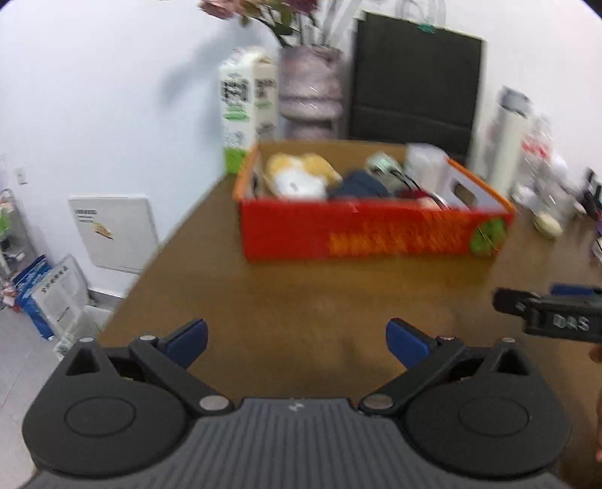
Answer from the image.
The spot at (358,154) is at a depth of 44.0 cm.
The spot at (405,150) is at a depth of 43.4 cm.
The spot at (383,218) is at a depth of 26.0 cm.
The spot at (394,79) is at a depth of 42.9 cm.
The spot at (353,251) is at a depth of 28.5 cm.
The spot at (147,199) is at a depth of 78.1 cm.
